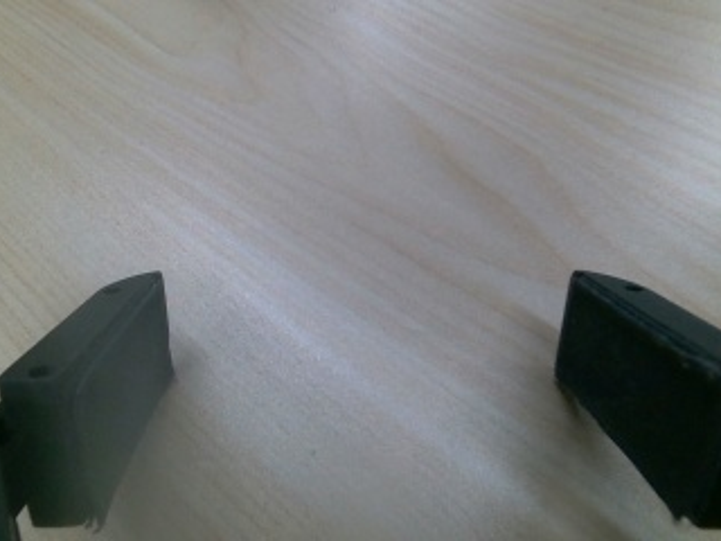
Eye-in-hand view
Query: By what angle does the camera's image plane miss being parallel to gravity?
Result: 62 deg
